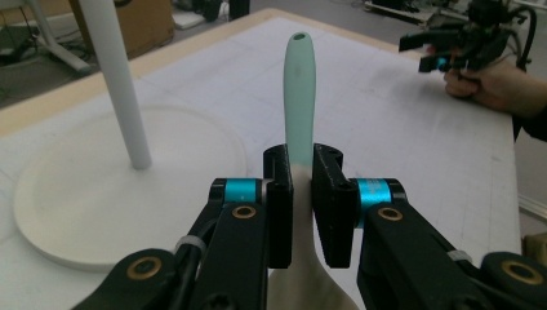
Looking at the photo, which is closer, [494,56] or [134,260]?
[134,260]

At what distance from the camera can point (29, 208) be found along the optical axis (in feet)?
0.77

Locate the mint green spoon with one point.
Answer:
[298, 97]

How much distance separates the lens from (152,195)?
0.26 meters

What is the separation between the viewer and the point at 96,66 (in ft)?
5.41

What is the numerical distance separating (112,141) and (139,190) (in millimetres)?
81

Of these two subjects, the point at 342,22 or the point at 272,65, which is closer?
the point at 272,65

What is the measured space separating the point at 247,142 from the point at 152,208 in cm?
13.4

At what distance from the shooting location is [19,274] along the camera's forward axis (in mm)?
205

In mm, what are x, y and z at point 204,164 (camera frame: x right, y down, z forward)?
(-72, 10, 291)

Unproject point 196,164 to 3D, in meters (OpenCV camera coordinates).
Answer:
(-0.080, 0.010, 0.289)

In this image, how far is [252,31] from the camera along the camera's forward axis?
59.8 cm

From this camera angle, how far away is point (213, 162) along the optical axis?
0.968 ft

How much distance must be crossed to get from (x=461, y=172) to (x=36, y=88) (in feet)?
6.09

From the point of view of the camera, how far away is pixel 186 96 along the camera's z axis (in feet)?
1.30

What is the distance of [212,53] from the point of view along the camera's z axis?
1.643ft

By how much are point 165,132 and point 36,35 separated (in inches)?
84.13

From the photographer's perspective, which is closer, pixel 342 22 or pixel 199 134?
pixel 199 134
